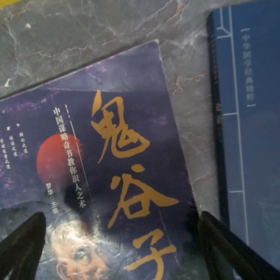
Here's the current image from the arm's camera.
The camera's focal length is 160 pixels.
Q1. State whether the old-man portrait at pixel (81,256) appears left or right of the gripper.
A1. left

